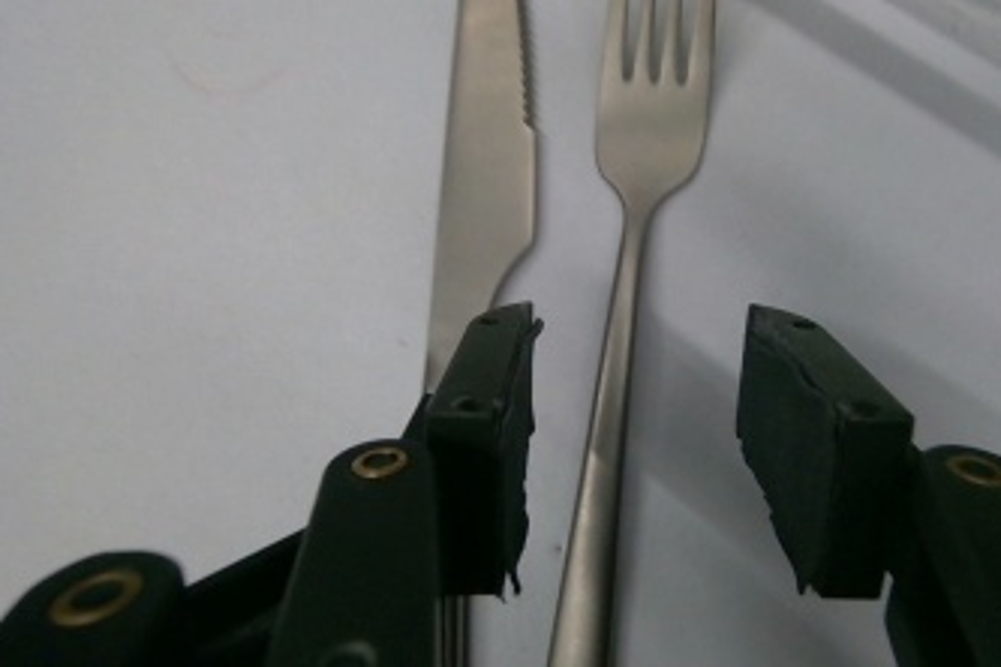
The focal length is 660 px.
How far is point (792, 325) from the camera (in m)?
0.092
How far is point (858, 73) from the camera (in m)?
0.136
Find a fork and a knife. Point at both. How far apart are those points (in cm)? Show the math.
Fork: pixel (656, 85), depth ≈ 14.2 cm
Knife: pixel (488, 166), depth ≈ 14.4 cm
Offset across the image ≈ 4.1 cm
Depth offset = 14.4 - 14.2 = 0.2 cm
Total distance = sqrt(offset across the image^2 + depth offset^2) = sqrt(4.1^2 + 0.2^2) = 4.1 cm
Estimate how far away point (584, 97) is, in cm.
14.4
